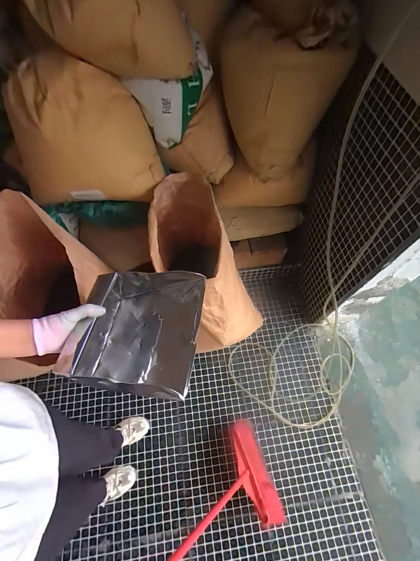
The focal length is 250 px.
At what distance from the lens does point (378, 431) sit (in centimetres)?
99.7

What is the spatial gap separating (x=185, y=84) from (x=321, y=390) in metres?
1.235

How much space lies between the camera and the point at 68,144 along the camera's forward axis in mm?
779

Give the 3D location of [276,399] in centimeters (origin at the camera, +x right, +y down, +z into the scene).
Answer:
(30.5, 54.3, 106.2)

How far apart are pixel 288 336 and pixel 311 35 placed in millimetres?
1043

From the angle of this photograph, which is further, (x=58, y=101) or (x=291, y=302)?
(x=291, y=302)

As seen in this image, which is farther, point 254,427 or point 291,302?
point 291,302

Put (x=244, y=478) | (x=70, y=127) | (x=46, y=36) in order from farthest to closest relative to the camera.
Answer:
(x=244, y=478)
(x=70, y=127)
(x=46, y=36)

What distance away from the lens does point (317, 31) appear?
2.250 feet

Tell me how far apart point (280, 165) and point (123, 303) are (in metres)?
0.687

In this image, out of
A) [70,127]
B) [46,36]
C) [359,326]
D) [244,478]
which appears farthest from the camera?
[359,326]

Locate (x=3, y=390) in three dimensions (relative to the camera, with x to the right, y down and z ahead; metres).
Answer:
(-0.315, 0.171, 0.380)

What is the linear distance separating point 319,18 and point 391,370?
1305 mm

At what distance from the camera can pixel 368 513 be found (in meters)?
0.848

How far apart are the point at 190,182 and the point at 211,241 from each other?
214 mm

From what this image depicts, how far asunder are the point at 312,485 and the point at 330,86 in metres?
1.398

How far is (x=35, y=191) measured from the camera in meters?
1.023

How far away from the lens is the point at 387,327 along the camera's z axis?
1214mm

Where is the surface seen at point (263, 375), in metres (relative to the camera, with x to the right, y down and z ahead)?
(0.258, 0.452, 1.118)

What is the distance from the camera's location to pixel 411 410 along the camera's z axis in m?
1.009

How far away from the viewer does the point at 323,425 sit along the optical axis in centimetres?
100.6

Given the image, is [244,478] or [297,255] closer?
[244,478]

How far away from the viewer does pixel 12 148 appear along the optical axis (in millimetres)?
906
